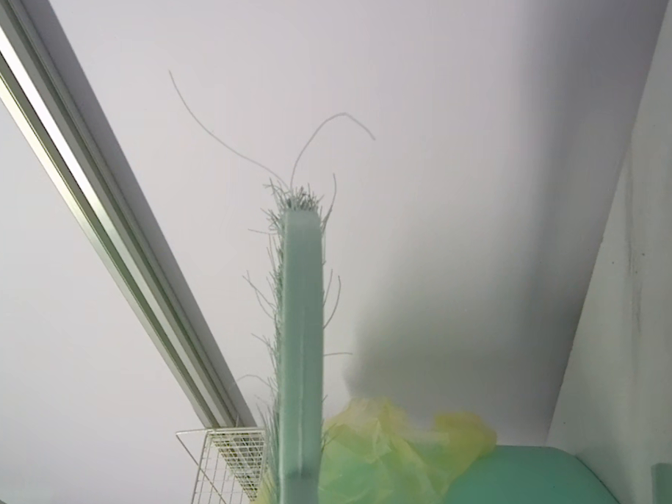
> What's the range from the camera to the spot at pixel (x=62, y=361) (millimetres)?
561 millimetres
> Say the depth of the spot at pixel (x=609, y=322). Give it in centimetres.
37.2 centimetres
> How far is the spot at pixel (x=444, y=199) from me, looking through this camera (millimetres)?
393 millimetres
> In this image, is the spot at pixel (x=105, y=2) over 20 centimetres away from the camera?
yes
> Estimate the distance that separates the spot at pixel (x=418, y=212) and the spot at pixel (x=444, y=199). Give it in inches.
0.9 inches
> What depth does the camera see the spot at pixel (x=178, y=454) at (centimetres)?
70.2 centimetres
